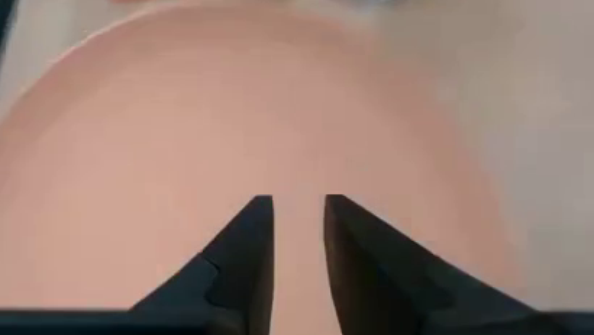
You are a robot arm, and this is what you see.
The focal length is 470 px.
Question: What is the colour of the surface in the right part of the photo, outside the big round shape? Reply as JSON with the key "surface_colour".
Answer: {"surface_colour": "beige-grey"}

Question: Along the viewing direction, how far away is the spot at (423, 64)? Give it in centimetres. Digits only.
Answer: 22.9

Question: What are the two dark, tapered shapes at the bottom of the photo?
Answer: They are the fingers of the gripper.

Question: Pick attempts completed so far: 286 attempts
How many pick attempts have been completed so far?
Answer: 286 attempts

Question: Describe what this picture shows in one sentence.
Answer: A gripper with two dark fingers is held over a blurry, round, pinkish plate-like object on a pale surface.

